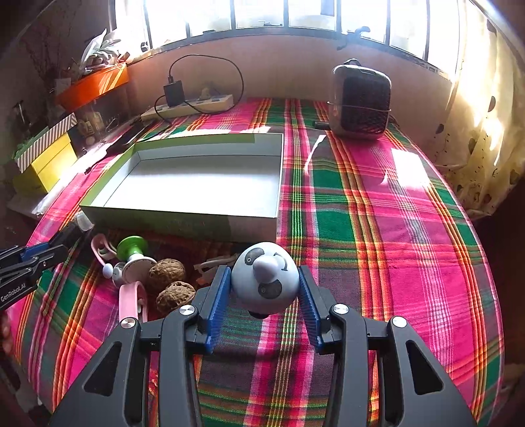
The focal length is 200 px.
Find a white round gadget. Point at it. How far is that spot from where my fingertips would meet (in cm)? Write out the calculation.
Where the fingertips would meet: pixel (262, 276), depth ≈ 12.9 cm
White round gadget: pixel (265, 275), depth ≈ 10.4 cm
Ahead = object depth - fingertip depth = 10.4 - 12.9 = -2.5 cm
Right of the fingertips ≈ 0.1 cm
Down from the fingertips ≈ -0.8 cm
Distance = sqrt(ahead^2 + right^2 + down^2) = sqrt((-2.5)^2 + 0.1^2 + (-0.8)^2) = 2.6 cm
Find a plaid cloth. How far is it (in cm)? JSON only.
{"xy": [380, 229], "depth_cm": 18.3}
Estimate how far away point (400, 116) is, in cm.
44.5
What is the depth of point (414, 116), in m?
0.427
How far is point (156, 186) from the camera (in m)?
0.242
